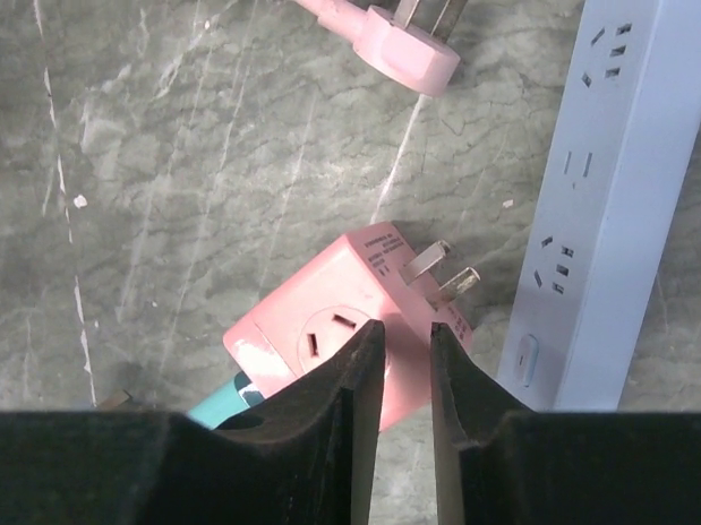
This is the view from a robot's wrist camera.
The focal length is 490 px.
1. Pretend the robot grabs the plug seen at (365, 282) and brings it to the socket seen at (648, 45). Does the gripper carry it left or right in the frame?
right
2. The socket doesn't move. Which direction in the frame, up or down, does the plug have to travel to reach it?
up
